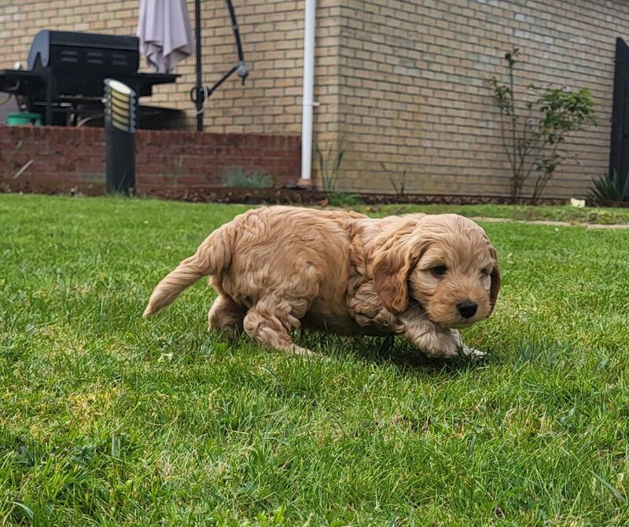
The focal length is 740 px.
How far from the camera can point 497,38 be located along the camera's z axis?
1342 centimetres

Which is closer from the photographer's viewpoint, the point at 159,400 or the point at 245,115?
the point at 159,400

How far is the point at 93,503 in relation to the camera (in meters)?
1.70

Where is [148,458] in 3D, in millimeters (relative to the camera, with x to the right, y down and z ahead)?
(-429, 505, 1913)

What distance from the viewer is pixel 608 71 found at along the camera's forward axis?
618 inches

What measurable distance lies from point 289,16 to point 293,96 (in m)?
1.25

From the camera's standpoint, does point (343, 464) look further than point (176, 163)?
No

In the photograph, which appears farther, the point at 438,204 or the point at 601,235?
the point at 438,204

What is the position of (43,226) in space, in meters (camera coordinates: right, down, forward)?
(-2.33, -0.32, 6.36)

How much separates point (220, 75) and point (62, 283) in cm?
899

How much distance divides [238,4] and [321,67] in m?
1.98

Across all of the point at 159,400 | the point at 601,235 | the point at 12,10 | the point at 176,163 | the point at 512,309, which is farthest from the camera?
the point at 12,10

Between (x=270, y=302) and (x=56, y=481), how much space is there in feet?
4.40

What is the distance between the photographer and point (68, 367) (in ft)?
8.57

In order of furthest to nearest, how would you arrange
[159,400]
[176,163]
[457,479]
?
[176,163] → [159,400] → [457,479]

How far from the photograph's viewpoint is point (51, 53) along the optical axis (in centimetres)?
1073

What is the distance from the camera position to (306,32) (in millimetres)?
11117

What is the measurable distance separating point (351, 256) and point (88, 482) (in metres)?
1.53

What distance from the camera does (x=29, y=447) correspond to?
6.33ft

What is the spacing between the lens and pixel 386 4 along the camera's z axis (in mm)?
11688

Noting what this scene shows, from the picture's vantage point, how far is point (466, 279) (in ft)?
8.79

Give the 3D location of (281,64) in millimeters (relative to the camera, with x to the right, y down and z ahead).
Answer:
(-524, -3192, 11844)

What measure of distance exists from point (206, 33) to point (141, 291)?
9461 mm
